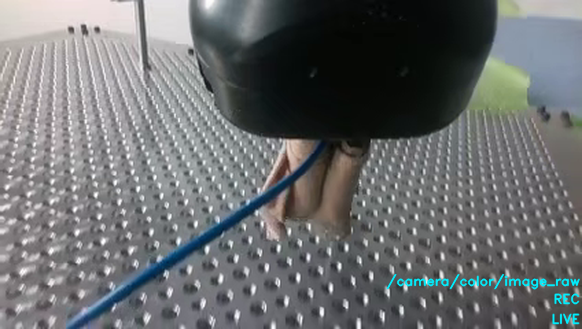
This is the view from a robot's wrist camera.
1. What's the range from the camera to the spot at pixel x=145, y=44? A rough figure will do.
0.56 m
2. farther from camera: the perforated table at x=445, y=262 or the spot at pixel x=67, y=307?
the perforated table at x=445, y=262
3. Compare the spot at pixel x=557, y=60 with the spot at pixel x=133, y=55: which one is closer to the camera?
the spot at pixel x=133, y=55
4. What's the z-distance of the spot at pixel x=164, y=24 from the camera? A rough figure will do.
1.12 m
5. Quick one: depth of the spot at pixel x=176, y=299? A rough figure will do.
0.23 m
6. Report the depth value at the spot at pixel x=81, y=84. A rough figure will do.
0.50 m
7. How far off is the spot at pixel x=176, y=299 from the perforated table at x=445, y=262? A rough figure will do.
0.17 m
